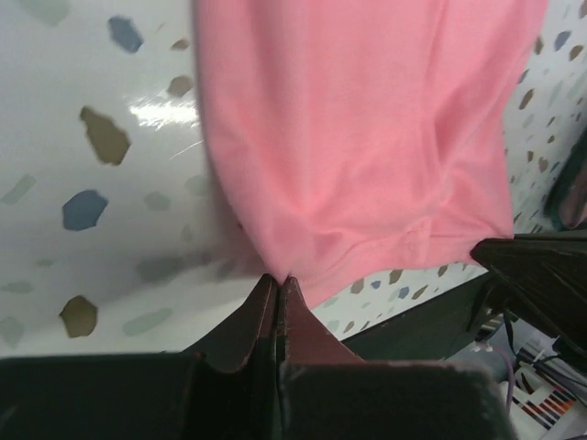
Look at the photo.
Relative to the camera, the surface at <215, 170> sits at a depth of 0.138 meters.
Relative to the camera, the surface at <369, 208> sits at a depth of 0.185 meters.
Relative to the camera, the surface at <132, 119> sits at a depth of 0.112 meters.
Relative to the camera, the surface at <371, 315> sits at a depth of 0.276 meters.
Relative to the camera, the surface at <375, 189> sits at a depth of 0.184 meters.
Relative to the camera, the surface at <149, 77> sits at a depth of 0.109 meters.
